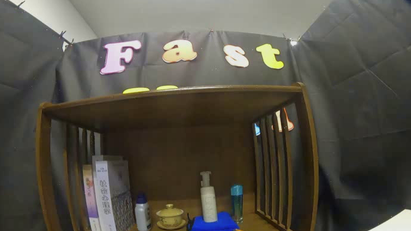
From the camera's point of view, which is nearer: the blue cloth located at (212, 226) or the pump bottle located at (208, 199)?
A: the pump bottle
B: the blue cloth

B

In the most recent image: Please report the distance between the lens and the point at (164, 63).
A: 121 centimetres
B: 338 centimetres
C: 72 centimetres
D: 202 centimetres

A

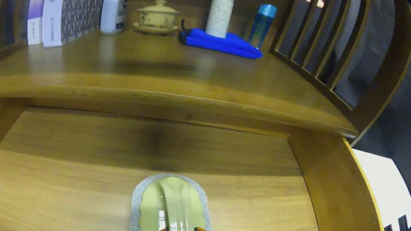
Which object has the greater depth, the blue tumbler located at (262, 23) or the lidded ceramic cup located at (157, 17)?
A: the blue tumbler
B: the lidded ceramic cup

A

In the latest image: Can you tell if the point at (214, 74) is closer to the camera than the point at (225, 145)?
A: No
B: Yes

B

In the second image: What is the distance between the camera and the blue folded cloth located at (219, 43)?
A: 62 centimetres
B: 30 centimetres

B

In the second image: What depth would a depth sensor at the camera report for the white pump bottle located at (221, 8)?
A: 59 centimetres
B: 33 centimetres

B

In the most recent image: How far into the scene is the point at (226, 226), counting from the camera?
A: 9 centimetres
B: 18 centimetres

B

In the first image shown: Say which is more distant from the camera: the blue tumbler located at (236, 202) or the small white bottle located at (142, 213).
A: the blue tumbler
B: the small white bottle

A

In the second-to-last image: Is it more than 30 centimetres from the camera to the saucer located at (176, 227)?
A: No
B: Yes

B

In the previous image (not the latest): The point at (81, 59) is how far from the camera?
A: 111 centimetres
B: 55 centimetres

A

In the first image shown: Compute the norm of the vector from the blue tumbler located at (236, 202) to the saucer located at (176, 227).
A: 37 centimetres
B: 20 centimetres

B

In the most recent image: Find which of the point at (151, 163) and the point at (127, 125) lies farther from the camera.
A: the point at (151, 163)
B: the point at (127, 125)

B

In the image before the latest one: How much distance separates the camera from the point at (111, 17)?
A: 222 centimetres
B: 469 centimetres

A

